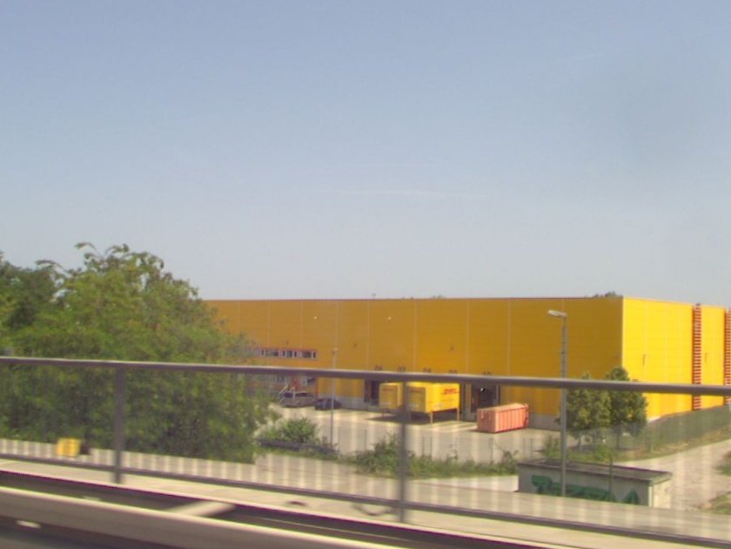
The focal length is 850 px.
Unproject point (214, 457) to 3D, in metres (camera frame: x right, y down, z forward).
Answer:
(-5.58, 6.44, 30.69)

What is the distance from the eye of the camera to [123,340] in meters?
30.9

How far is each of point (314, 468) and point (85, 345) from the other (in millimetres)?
32424

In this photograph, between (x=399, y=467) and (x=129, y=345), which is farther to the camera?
(x=399, y=467)

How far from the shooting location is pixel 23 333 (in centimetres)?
2847

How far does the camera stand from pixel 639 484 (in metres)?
41.3

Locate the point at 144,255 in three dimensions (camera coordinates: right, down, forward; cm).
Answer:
(-1041, -83, 3921)

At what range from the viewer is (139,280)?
3449 centimetres

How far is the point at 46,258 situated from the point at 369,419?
119 ft

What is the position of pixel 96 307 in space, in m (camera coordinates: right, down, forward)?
(-9.74, 1.12, 29.85)

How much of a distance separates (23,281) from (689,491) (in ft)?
149

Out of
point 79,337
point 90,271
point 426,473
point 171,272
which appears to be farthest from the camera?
point 426,473

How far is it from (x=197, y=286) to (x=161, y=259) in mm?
4240

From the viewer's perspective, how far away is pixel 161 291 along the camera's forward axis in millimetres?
35792

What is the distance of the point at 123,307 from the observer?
31.3 meters

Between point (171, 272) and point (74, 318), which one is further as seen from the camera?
point (171, 272)

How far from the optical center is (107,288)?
107 ft

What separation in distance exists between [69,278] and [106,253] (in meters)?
2.17

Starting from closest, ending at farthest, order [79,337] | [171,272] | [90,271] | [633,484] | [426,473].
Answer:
1. [79,337]
2. [90,271]
3. [171,272]
4. [633,484]
5. [426,473]

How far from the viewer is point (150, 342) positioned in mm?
30370

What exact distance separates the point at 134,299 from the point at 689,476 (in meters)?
47.2

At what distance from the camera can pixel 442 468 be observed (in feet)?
189

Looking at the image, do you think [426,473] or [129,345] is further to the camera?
[426,473]
